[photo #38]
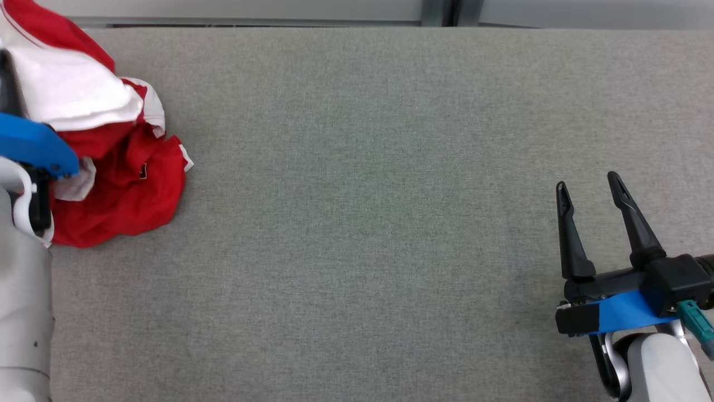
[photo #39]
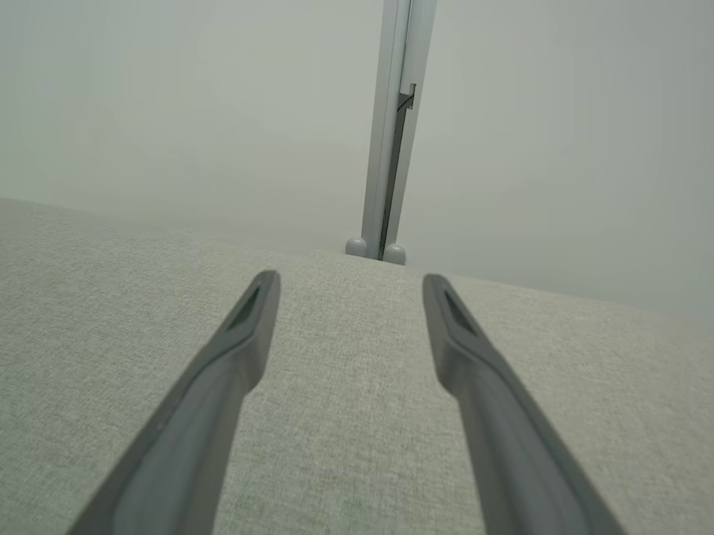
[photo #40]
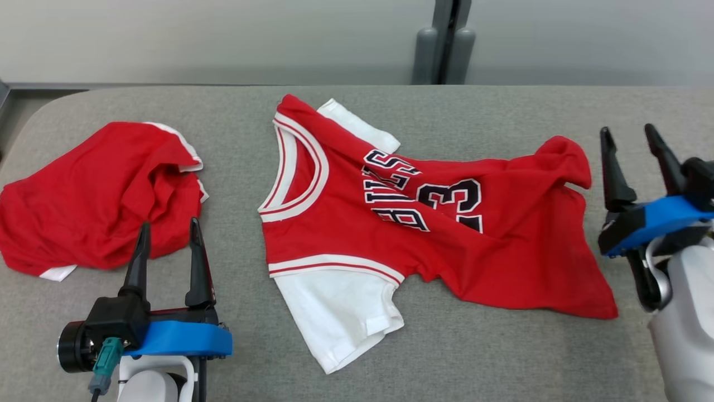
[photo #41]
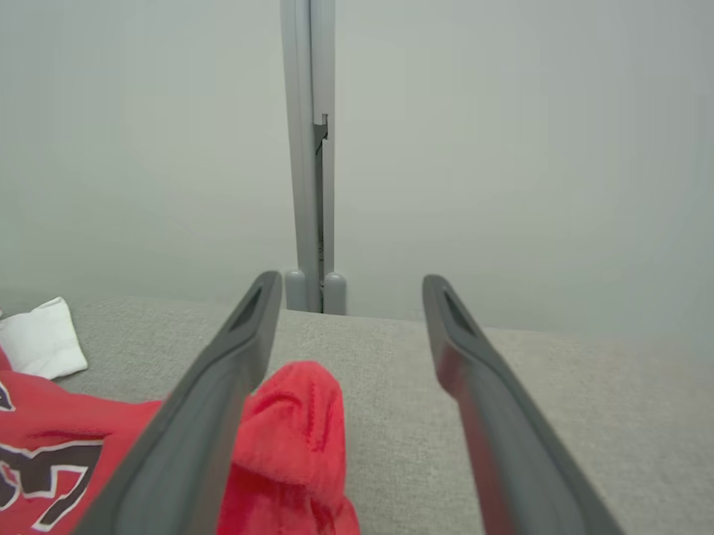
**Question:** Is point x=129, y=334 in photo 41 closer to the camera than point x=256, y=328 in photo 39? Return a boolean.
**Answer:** false

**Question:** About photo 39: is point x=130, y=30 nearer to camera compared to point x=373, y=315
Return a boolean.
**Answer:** false

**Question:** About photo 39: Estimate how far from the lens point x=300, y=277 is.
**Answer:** approx. 0.304 m

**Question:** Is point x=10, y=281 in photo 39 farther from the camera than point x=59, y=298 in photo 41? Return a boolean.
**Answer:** false

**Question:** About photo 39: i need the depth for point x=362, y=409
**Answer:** approx. 0.191 m

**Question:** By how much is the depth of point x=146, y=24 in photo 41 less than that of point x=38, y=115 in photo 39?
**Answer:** 0.214 m

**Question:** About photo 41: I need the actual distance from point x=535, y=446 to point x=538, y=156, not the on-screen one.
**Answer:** approx. 0.504 m

